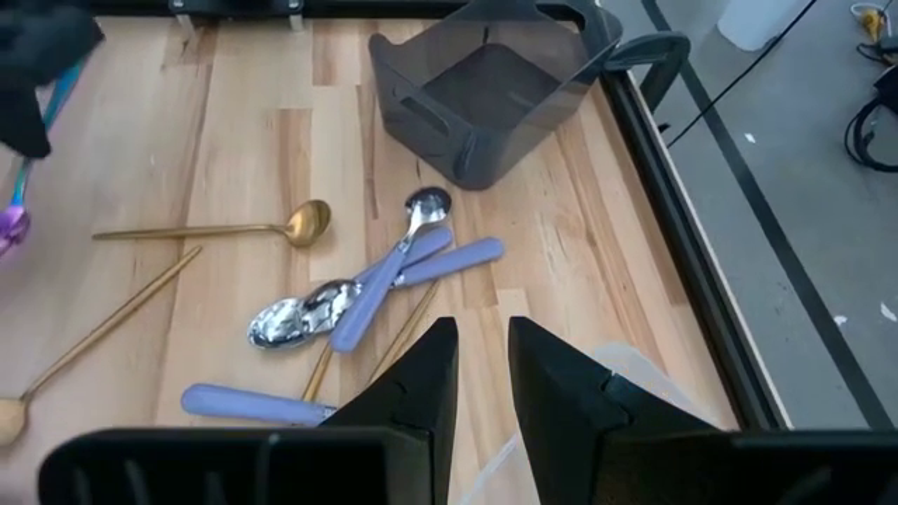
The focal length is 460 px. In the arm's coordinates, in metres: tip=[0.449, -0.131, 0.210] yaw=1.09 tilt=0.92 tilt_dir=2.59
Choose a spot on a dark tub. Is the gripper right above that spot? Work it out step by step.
Dark tub: pixel (483, 84)
Where the gripper would land: (431, 458)
Error right in the image ~ 0.042 m
Error up in the image ~ 0.342 m
Image right, in the arm's axes = (cos(yaw), sin(yaw)) = (cos(1.09), sin(1.09)) = (0.462, 0.887)
Image up, in the arm's axes = (-sin(yaw), cos(yaw)) = (-0.887, 0.462)
Move = error right * image right + error up * image up = 0.042 * (0.462, 0.887) + 0.342 * (-0.887, 0.462) = (-0.284, 0.195) m
Target = tip + move = (0.449, -0.131) + (-0.284, 0.195) = (0.165, 0.064) m
Distance to move = sqrt((-0.284)**2 + 0.195**2) = 0.345 m
Lined up (within 0.02 m)? 0.345 >= 0.02, so no
